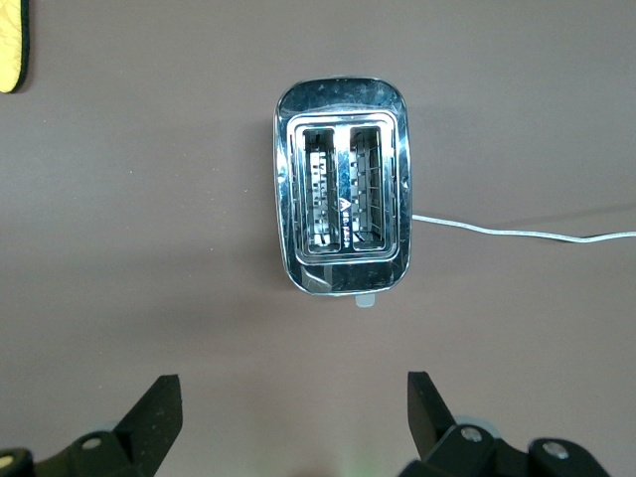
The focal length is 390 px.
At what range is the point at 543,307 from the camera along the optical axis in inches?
25.80

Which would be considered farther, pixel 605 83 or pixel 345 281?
pixel 605 83

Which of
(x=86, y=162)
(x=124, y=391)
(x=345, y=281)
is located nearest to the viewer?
(x=345, y=281)

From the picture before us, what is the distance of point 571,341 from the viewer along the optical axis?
666 millimetres

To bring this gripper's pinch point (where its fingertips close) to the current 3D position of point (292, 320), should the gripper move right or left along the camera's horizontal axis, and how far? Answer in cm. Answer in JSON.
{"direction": "left", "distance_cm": 3.6}

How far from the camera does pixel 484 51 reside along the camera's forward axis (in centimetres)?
59.1

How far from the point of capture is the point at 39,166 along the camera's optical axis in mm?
592

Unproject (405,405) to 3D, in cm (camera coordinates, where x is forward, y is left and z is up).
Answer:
(67.5, -15.1, -29.2)

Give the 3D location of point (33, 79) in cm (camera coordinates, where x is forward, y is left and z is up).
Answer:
(57.3, 43.2, 24.1)

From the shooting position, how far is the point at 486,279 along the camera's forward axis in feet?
2.117

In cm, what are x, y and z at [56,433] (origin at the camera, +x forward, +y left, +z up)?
(65.9, 45.7, -33.5)

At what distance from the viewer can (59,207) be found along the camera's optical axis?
23.69 inches

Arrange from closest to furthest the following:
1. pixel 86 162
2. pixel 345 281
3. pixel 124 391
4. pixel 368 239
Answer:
pixel 345 281
pixel 368 239
pixel 86 162
pixel 124 391

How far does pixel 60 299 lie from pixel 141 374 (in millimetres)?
181

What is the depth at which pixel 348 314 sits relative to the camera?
64.7cm

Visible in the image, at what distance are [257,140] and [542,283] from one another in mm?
529

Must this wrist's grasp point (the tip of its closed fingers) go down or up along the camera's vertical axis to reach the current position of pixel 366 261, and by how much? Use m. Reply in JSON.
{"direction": "up", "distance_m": 0.034}

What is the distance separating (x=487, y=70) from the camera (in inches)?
23.46

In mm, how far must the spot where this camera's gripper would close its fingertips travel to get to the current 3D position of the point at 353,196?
309

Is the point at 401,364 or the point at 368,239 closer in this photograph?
the point at 368,239

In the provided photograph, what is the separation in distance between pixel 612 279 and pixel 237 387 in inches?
26.36

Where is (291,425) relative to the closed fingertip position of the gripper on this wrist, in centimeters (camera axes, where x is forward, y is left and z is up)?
(50.9, 4.0, -26.7)

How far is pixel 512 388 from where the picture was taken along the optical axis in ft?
2.217

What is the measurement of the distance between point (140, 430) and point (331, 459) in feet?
2.181

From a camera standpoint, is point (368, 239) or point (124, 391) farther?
point (124, 391)

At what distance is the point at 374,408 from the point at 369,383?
0.164 feet

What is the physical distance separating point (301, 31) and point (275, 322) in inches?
18.16
